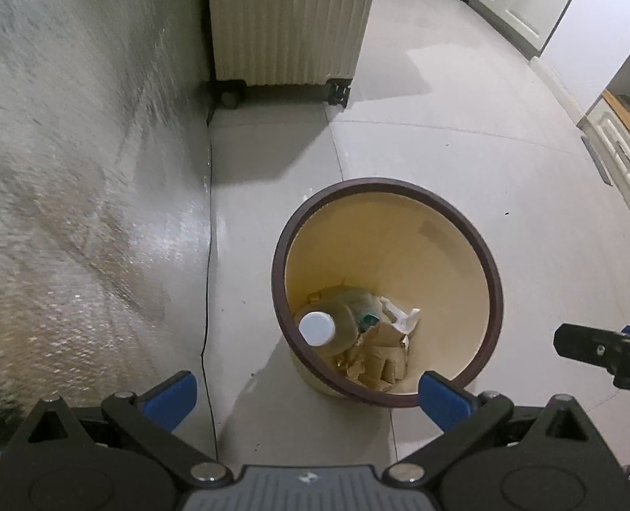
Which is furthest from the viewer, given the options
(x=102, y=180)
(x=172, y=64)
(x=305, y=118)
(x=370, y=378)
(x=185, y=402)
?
(x=305, y=118)

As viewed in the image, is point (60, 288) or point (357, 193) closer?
point (60, 288)

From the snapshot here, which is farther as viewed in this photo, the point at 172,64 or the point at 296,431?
the point at 296,431

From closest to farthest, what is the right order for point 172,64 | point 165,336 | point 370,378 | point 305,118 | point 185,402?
point 185,402 < point 165,336 < point 172,64 < point 370,378 < point 305,118

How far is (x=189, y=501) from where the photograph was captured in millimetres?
45

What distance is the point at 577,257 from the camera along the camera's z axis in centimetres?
71.4

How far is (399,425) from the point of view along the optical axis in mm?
494

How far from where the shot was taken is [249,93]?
0.817 meters

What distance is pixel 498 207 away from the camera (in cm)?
74.1

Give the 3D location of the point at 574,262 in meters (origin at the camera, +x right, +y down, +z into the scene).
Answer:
(0.695, -0.005, 0.704)

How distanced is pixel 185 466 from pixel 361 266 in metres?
0.475

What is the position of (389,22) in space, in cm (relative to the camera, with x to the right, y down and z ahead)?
(32.6, -104.4, 119.5)

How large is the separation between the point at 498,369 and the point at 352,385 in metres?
0.444

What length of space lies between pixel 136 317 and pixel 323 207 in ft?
0.722

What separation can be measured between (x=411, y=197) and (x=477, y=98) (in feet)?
2.908

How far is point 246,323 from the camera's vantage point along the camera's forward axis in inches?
21.46

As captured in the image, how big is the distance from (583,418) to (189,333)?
417 millimetres

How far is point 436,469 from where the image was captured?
0.188 ft

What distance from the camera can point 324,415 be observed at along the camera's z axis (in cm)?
49.0

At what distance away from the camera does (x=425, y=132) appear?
2.706ft

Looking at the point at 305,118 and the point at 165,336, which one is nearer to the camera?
the point at 165,336

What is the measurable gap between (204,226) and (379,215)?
0.948ft

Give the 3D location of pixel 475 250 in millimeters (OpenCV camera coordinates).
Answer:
(186, -9, 360)
